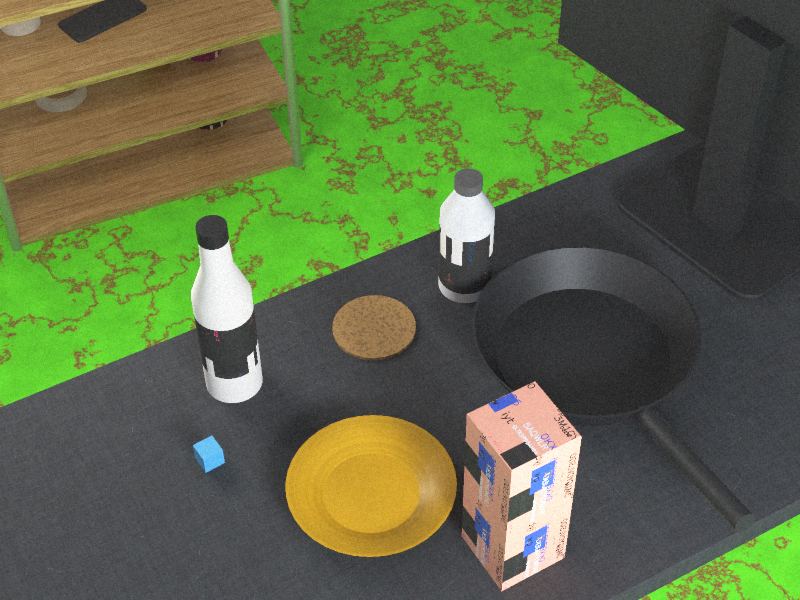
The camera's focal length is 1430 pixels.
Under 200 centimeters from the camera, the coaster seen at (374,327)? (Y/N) Y
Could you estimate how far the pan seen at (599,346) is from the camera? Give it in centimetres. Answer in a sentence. By my estimate, the pan seen at (599,346) is 154 centimeters from the camera.
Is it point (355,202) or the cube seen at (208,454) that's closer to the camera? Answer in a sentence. Of point (355,202) and the cube seen at (208,454), the shallower in depth is the cube seen at (208,454).
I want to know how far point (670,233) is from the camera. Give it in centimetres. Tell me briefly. The z-distance from the camera to point (670,233) is 165 centimeters.
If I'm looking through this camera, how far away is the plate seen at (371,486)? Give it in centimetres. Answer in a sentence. The z-distance from the camera to the plate seen at (371,486) is 142 centimeters.
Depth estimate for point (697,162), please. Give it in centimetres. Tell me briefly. Point (697,162) is at a depth of 173 centimeters.
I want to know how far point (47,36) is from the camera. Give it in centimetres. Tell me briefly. Point (47,36) appears at a camera distance of 256 centimeters.
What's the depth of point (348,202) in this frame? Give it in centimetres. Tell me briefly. The range from the camera to point (348,202) is 275 centimeters.
